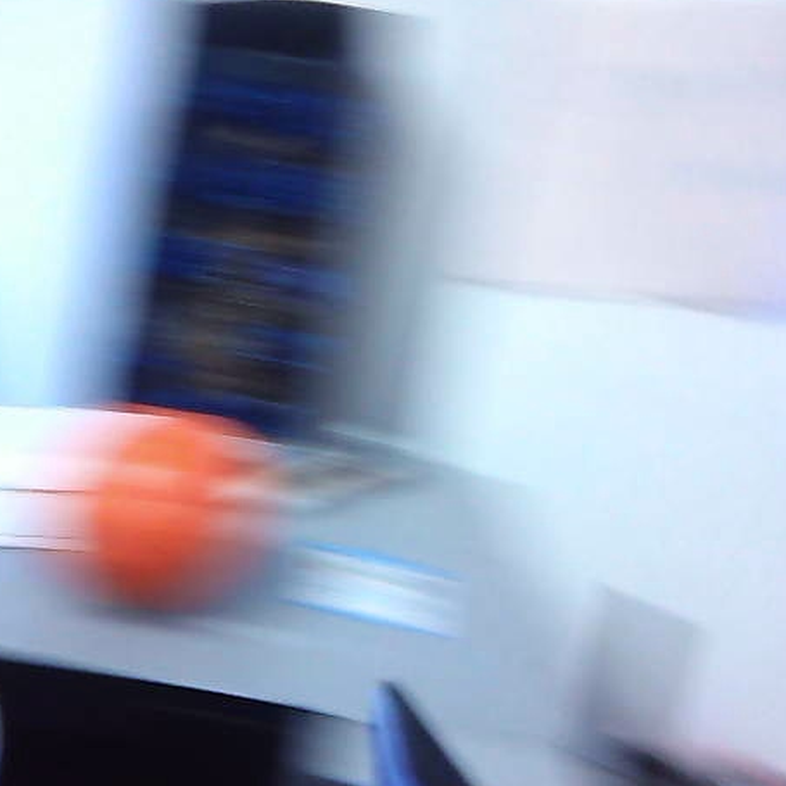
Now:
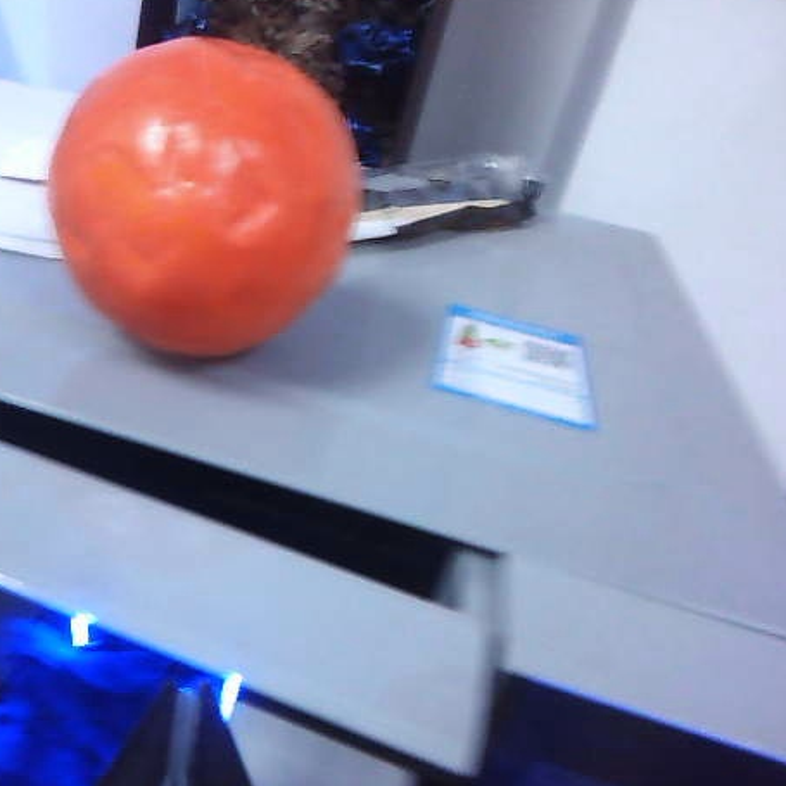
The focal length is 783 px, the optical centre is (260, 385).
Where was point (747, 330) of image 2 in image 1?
[604, 540]
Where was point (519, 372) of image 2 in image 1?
[390, 595]
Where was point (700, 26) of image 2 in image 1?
[510, 320]
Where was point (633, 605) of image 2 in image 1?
[460, 744]
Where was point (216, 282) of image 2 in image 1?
[174, 558]
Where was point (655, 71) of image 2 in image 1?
[485, 353]
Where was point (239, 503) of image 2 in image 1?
[200, 709]
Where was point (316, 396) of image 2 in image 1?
[248, 628]
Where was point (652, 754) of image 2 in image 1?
out of view
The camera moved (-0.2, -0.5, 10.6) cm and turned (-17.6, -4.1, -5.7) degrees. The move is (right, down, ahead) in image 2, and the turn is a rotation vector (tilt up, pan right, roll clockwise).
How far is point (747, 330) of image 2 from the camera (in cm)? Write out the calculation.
Match in image 1: (604, 540)
Lens distortion: small
Corrected for the turn = (604, 540) rotated by (17.6, 4.1, 5.7) degrees = (660, 335)
Disparity in x = 660 - 747 = -87 px
Pixels from centre = 660 - 260 = 400 px
Depth = (focal length * move right - pixels from centre * move ahead) / disparity = (783 * (-0.2) - 400 * 10.6) / (-87) = (-156.6 - 4240) / (-87) = -4396.6 / (-87) = 50.5 cm
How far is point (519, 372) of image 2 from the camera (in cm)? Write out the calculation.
Match in image 1: (390, 595)
Lens distortion: small
Corrected for the turn = (390, 595) rotated by (17.6, 4.1, 5.7) degrees = (434, 365)
Disparity in x = 434 - 519 = -85 px
Pixels from centre = 434 - 260 = 174 px
Depth = (focal length * move right - pixels from centre * move ahead) / disparity = (783 * (-0.2) - 174 * 10.6) / (-85) = (-156.6 - 1844.4) / (-85) = -2001 / (-85) = 23.5 cm
